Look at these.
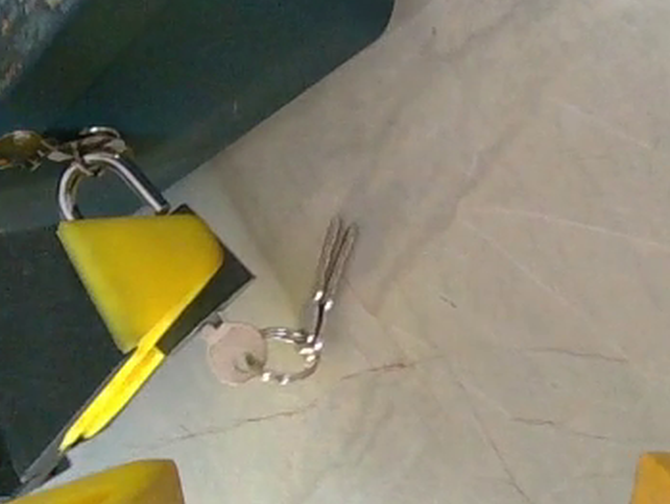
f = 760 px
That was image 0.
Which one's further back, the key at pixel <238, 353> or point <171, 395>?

point <171, 395>

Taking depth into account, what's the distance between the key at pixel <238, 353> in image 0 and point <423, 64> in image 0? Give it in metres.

about 0.098m

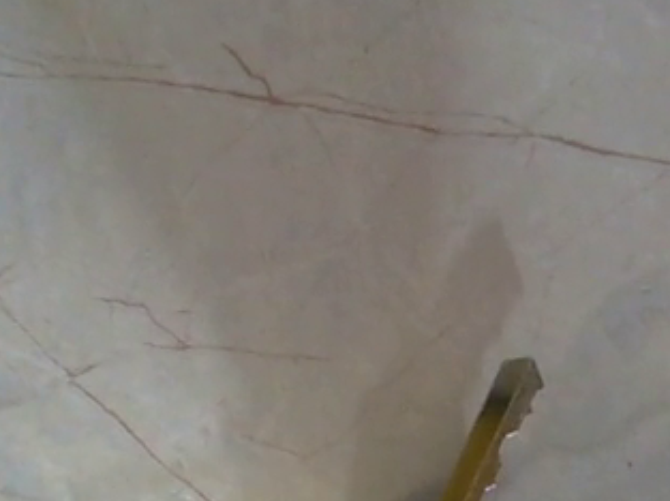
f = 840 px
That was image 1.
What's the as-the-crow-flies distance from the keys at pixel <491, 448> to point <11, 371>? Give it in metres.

about 0.057m

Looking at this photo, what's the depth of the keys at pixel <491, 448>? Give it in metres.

about 0.091m

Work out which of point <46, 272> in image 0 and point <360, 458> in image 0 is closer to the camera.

point <46, 272> in image 0

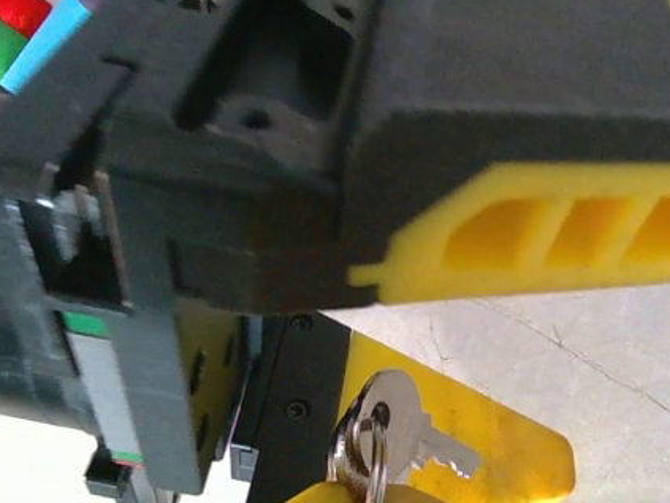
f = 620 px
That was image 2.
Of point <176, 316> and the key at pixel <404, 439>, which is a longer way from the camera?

the key at pixel <404, 439>

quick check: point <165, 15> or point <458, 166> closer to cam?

point <458, 166>

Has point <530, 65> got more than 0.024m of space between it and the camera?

yep

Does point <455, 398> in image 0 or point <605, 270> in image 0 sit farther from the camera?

point <455, 398> in image 0

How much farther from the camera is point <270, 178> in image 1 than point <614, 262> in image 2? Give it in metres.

0.025m

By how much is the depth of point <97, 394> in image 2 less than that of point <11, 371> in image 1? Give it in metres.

0.021m

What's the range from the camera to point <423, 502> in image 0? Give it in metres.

about 0.199m

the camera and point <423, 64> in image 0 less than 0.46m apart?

yep

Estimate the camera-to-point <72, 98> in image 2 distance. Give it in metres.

about 0.067m

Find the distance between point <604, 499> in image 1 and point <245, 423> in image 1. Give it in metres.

about 0.042m

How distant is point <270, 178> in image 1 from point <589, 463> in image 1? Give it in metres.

about 0.047m

